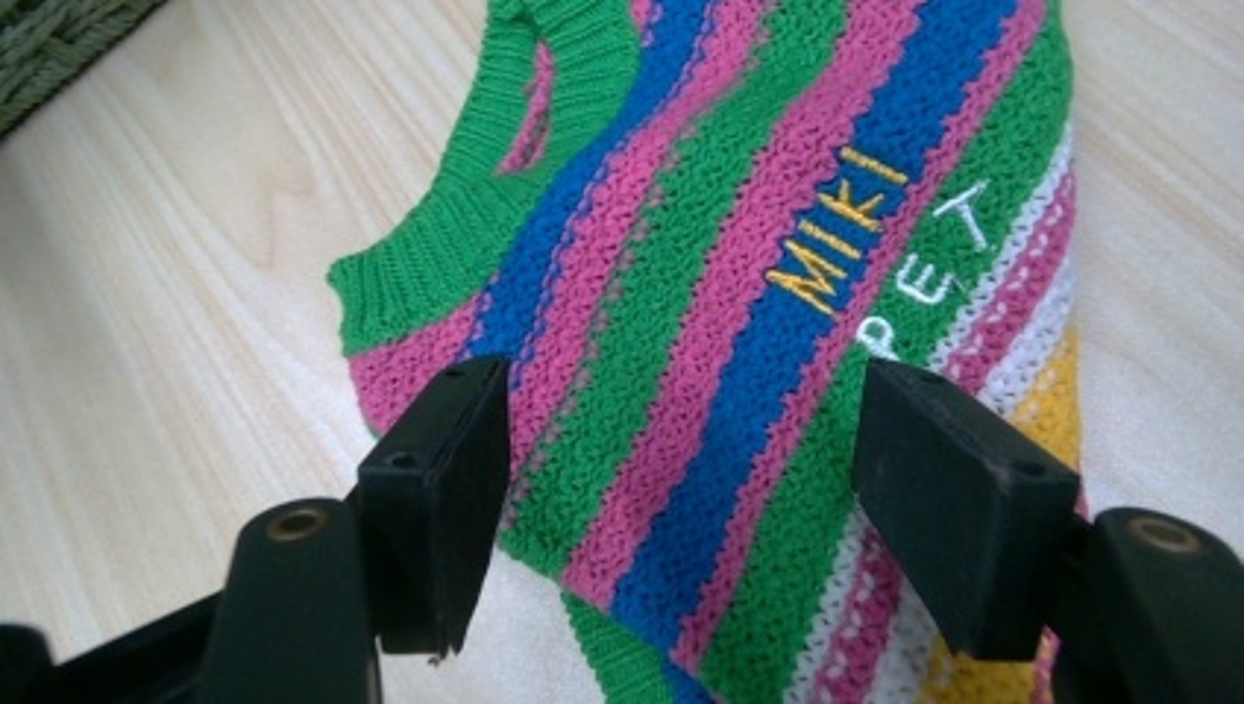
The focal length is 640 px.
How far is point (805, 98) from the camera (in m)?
0.125
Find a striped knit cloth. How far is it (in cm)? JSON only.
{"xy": [805, 212], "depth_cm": 12.1}
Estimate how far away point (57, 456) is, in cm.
17.7
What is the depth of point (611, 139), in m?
0.135
